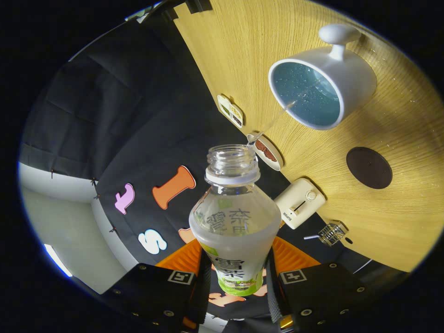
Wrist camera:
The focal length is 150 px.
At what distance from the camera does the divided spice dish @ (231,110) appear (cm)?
Approximately 59.2 centimetres.
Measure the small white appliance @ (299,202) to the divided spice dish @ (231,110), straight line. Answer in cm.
My estimate is 48.2 centimetres.
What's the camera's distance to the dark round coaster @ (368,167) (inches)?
Depth: 6.7 inches.
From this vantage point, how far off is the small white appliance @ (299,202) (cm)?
Roughly 41.0 centimetres.
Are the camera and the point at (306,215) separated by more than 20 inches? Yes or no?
No.
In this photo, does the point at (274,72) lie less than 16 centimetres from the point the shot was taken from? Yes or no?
Yes.
